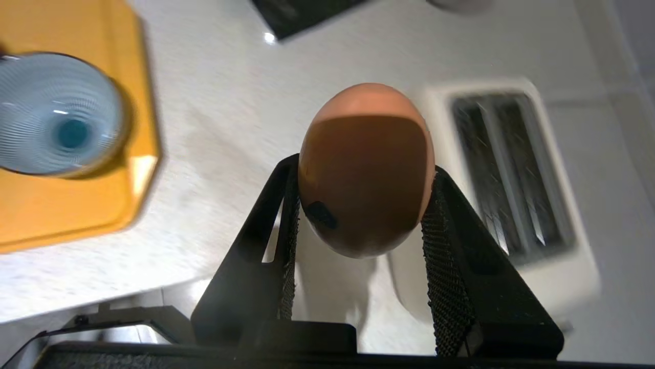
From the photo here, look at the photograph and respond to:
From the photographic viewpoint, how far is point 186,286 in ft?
1.084

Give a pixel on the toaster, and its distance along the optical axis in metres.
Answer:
[511,174], 0.239 metres

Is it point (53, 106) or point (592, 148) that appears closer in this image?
point (53, 106)

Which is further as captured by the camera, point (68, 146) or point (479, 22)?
point (479, 22)

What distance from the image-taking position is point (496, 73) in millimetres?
483

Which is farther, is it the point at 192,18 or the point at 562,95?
the point at 562,95

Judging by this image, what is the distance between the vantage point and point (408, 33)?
0.464m

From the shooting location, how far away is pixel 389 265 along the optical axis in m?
0.382

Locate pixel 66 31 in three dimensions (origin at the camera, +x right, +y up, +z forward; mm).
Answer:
(-290, 170, 362)

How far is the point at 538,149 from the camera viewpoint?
0.247m

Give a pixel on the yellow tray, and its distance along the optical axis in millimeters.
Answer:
(67, 204), 324 millimeters

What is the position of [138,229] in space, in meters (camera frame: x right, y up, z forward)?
(-0.193, -0.044, 0.333)

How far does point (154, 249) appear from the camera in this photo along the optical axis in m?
0.332

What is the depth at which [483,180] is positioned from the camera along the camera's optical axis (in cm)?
23.5

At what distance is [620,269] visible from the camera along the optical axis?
0.446 metres

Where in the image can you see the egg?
(366,169)

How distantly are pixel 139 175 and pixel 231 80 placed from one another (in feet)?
0.482

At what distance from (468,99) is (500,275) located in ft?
0.641

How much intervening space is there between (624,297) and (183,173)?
0.576 meters

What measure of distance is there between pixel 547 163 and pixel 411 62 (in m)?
0.262
